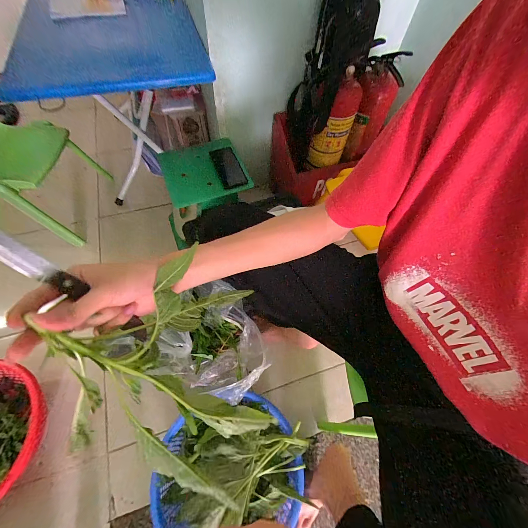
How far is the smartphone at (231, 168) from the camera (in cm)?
76.9
